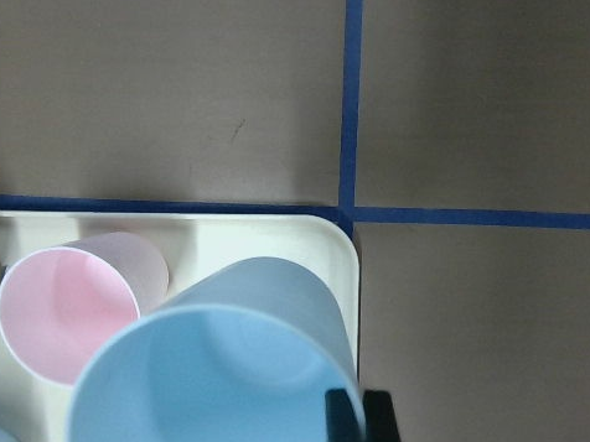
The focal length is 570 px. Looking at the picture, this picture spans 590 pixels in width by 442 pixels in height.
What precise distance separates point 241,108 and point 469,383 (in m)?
0.23

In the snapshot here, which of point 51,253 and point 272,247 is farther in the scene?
point 272,247

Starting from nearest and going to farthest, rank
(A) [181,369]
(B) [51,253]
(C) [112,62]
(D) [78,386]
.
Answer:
(D) [78,386] < (A) [181,369] < (B) [51,253] < (C) [112,62]

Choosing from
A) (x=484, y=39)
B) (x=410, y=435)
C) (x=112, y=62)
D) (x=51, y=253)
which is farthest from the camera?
(x=410, y=435)

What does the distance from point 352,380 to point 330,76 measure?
24.0cm

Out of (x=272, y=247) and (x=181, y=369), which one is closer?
(x=181, y=369)

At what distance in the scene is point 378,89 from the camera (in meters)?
0.35

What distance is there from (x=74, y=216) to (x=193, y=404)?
208 millimetres

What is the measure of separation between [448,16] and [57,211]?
0.894ft

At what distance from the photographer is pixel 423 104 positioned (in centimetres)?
34.6

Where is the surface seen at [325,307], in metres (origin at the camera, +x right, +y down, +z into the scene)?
(0.010, 0.028, 0.184)

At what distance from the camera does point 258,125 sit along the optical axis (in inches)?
14.07

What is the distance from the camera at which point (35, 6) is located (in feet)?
1.16

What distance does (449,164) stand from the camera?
1.155 feet

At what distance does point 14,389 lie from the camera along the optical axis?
40.3 centimetres

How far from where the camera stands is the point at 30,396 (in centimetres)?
40.4

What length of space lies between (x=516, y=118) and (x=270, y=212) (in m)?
0.16

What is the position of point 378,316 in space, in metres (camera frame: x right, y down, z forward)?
(0.055, 0.063, 0.377)

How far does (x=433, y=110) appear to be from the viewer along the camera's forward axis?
1.137 ft

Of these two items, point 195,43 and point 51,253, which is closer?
point 51,253

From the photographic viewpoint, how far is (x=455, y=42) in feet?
1.11

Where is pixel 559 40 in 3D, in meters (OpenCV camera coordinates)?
(0.156, -0.107, 0.331)

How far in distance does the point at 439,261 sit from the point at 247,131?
0.15m
